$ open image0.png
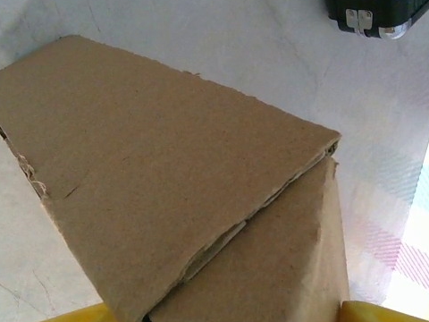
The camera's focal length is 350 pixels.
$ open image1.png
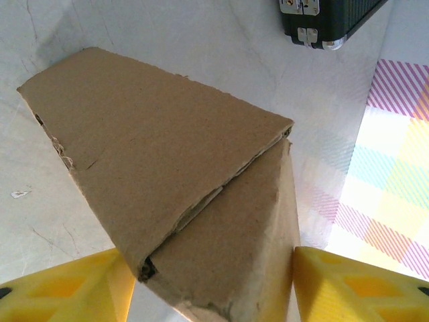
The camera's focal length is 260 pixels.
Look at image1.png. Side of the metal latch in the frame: right.
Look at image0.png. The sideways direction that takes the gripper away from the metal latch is left.
